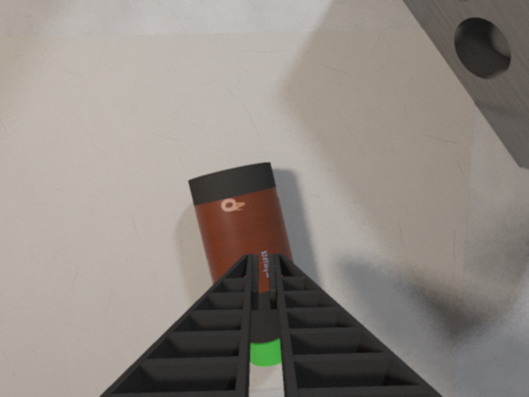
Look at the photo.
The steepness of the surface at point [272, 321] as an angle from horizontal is 35 deg.
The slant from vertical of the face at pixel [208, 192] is 68 deg.
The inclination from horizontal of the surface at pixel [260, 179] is 49 deg.
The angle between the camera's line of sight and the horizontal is 84 deg.
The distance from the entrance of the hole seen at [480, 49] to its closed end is 1.9 cm.
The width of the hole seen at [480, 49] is 3.6 cm.
